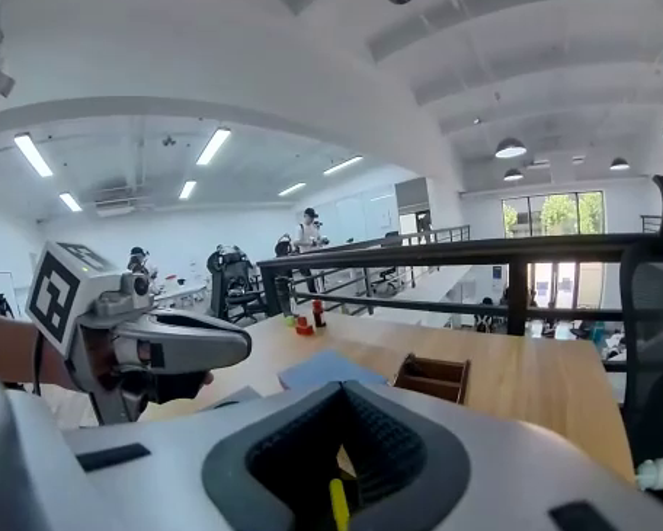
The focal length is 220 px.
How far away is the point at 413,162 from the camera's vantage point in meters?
3.513

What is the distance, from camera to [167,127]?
294.2cm

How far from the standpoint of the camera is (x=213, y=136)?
2.694m

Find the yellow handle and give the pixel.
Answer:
(339,508)

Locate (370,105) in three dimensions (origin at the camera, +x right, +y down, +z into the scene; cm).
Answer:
(50.3, -218.8, 259.1)

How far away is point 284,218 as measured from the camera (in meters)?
6.409

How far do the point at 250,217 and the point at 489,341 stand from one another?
6467 mm

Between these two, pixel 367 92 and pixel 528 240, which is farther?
pixel 367 92

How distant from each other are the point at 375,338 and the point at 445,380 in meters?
0.393

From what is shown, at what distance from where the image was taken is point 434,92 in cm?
331.4

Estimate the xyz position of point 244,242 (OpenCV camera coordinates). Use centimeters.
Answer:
(-248.1, -67.6, 605.6)

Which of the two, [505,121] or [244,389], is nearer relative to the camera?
[244,389]

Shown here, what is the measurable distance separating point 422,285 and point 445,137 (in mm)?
3982

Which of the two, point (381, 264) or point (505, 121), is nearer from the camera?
point (381, 264)

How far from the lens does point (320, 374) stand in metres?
0.454

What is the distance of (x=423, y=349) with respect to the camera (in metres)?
0.555

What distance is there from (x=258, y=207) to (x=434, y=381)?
6583 mm

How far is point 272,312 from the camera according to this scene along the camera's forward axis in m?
1.650
